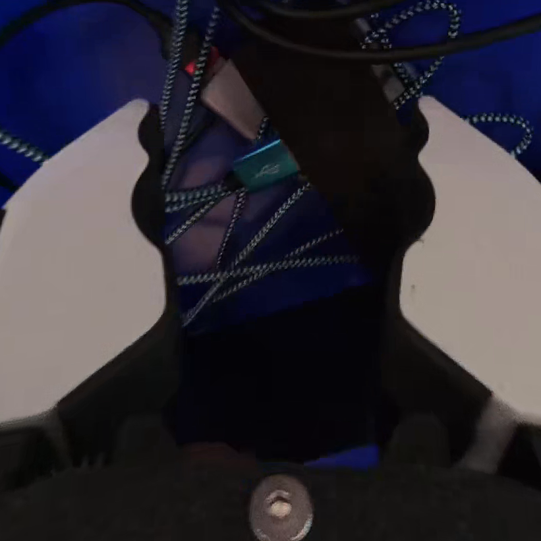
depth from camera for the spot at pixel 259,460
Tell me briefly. The z-distance from the camera to the spot at pixel 259,460 is 158 millimetres.
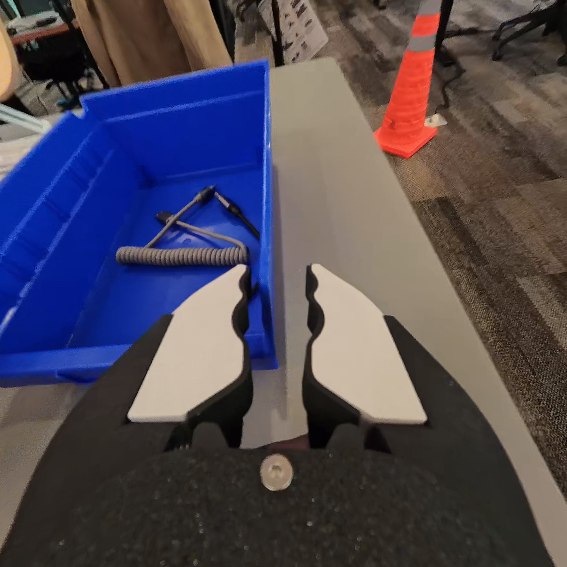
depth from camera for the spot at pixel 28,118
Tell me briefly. The z-distance from the camera to the spot at pixel 28,118 is 419 millimetres.
